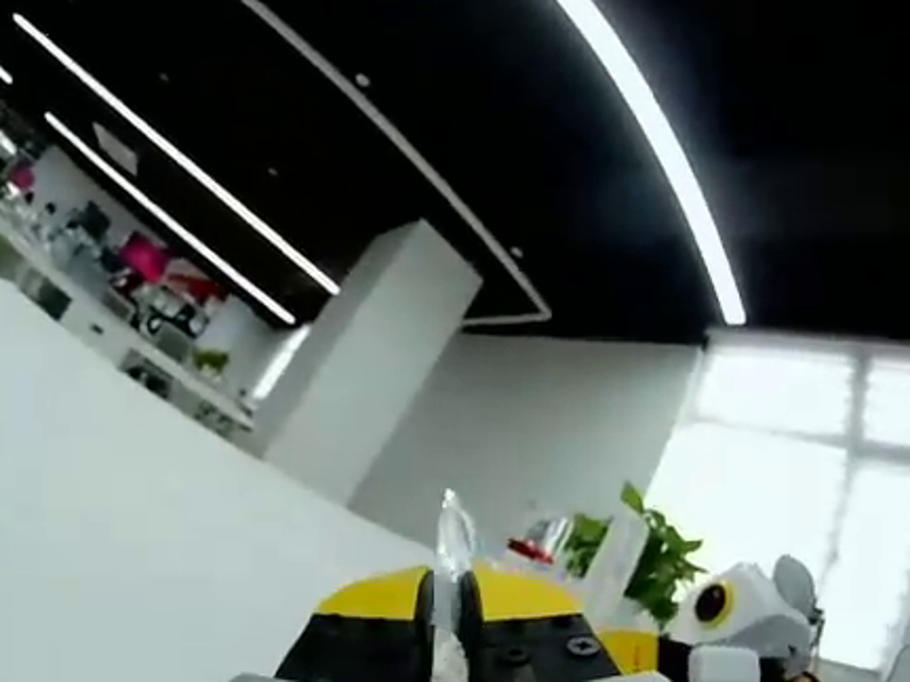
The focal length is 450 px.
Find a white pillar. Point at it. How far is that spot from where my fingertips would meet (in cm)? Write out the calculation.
Where the fingertips would meet: at (429, 534), depth ≈ 12.4 cm
White pillar: at (359, 371), depth ≈ 290.5 cm
Forward = object depth - fingertip depth = 290.5 - 12.4 = 278.1 cm
Right of the fingertips ≈ -51.5 cm
Down from the fingertips ≈ 1.3 cm
Distance = sqrt(forward^2 + right^2 + down^2) = sqrt(278.1^2 + (-51.5)^2 + 1.3^2) = 282.8 cm
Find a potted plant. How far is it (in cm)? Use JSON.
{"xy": [662, 571], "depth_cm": 80.1}
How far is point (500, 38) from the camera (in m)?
1.744
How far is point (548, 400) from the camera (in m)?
3.033
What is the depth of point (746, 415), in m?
2.093
